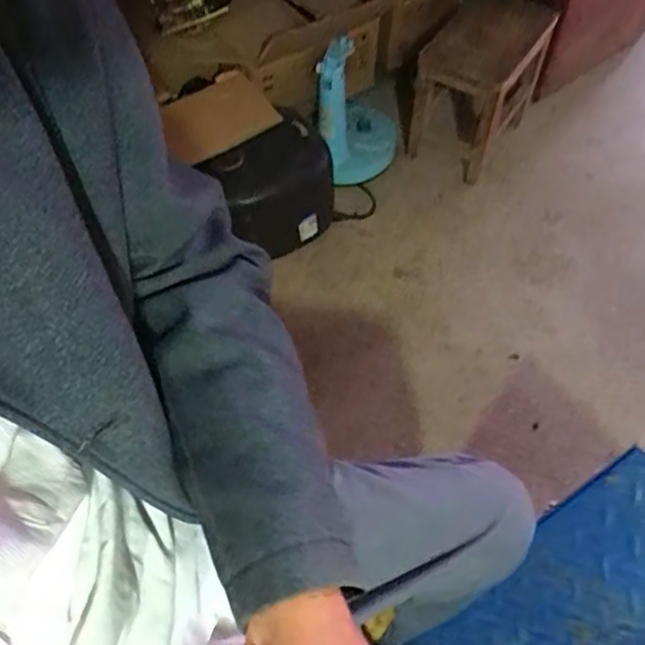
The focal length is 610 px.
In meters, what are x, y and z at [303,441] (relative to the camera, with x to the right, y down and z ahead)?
(-0.010, 0.061, 0.312)

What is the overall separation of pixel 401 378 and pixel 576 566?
50.0 cm

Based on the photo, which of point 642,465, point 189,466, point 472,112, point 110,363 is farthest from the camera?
point 472,112

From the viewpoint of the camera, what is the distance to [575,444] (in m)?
1.03

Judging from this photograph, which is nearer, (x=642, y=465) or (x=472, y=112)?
(x=642, y=465)

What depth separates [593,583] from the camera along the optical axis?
0.69 meters

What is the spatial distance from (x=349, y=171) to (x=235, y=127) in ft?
0.87

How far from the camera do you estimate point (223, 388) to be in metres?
0.32

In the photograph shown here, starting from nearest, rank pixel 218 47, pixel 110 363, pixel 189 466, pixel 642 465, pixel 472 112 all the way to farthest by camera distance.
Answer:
pixel 110 363, pixel 189 466, pixel 642 465, pixel 218 47, pixel 472 112

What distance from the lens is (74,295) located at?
0.24 meters

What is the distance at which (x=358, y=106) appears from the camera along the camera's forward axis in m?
1.23

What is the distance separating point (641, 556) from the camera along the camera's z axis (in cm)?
67.3

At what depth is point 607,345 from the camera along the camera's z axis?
3.817 ft

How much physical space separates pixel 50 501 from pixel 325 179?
2.848 feet

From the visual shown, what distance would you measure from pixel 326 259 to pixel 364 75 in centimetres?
36.2

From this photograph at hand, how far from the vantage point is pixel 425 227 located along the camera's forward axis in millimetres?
1200

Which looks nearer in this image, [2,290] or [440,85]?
[2,290]

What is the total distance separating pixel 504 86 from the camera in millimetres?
1104

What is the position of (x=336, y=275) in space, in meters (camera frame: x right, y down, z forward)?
(0.028, -0.092, 1.196)

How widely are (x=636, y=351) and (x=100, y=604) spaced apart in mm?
1103

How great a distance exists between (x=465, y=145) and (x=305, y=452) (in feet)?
3.54

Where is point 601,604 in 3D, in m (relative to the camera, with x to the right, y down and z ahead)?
(0.313, 0.316, 0.683)

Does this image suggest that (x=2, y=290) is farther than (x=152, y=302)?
No
